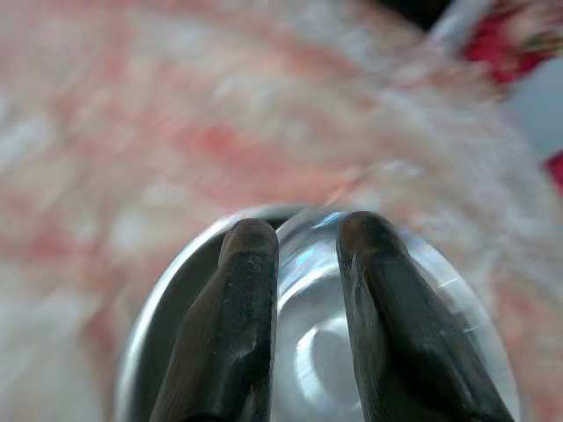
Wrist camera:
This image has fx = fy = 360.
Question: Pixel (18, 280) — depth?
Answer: ~15.5 cm

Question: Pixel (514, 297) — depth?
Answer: ~31.7 cm

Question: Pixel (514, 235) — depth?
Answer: ~38.6 cm

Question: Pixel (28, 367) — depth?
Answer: ~13.8 cm

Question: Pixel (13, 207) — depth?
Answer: ~17.2 cm

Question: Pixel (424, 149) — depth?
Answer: ~41.2 cm

